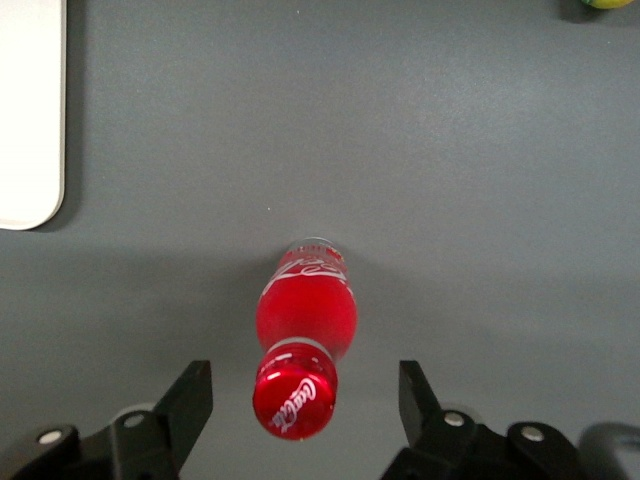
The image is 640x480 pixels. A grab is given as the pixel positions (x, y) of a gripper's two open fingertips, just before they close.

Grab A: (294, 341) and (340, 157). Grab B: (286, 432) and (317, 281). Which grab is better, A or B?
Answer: B

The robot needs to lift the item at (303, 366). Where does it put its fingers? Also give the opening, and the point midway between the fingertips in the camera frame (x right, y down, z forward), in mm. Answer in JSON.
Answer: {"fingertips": [[235, 353], [362, 364]], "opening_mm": 49, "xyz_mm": [-10, 46, 148]}

